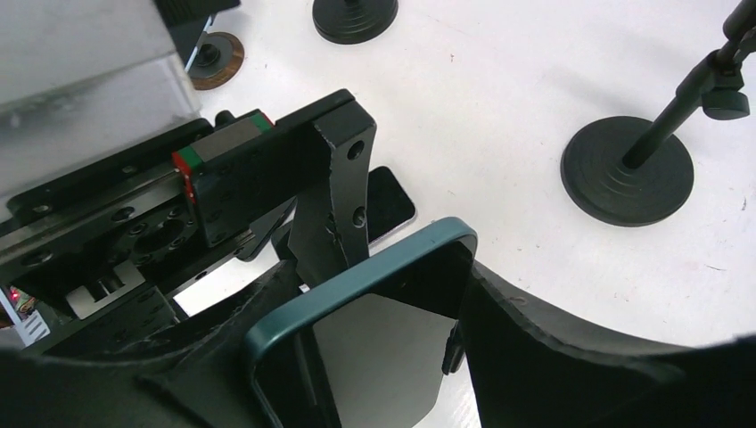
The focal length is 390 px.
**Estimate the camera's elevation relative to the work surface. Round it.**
14 inches

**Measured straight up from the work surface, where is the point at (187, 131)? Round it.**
11 inches

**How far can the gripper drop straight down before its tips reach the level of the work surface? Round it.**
9 inches

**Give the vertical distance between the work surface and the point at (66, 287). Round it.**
10 inches

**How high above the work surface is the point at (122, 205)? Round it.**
11 inches

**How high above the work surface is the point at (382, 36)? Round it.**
0 inches

